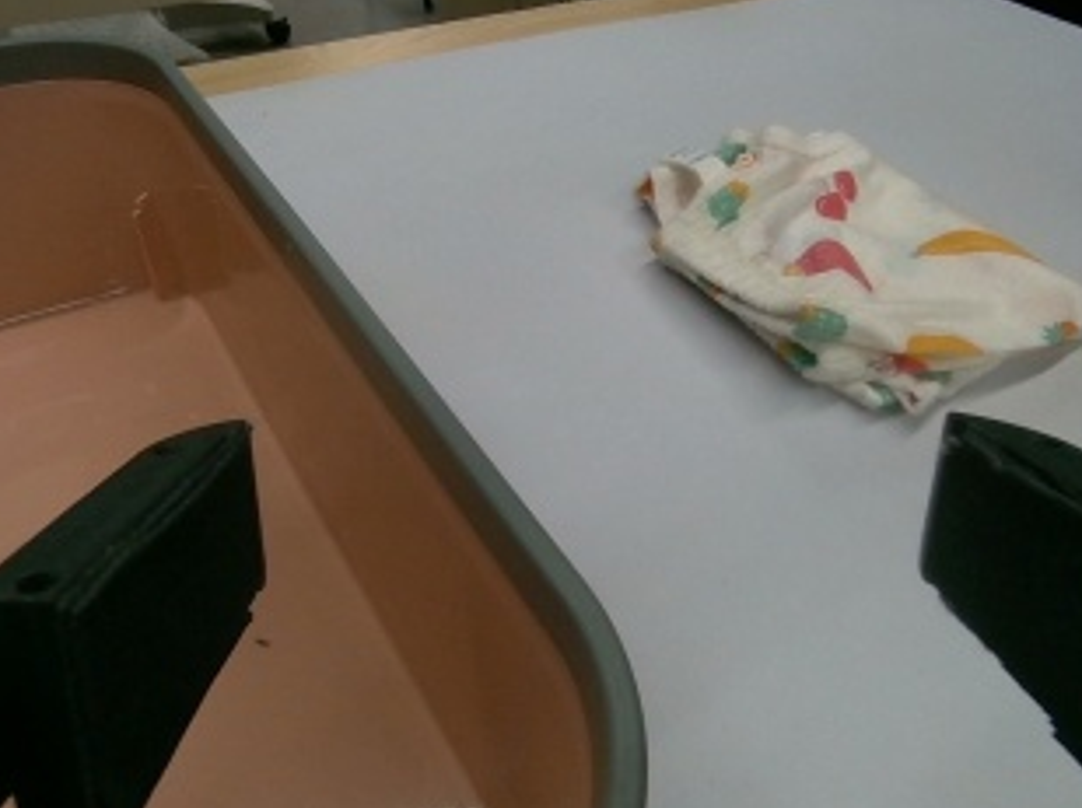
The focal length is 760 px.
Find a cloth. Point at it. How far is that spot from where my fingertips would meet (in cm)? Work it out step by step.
Where the fingertips would meet: pixel (576, 456), depth ≈ 11.4 cm
Cloth: pixel (891, 295), depth ≈ 28.6 cm
Ahead = object depth − fingertip depth = 28.6 − 11.4 = 17.2 cm
Right of the fingertips ≈ 13.4 cm
Down from the fingertips ≈ -4.9 cm
Total distance = √(ahead² + right² + down²) = √(17.2² + 13.4² + (-4.9)²) = 22.3 cm
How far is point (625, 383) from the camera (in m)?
0.26
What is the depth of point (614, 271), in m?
0.31
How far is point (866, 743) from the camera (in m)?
0.18
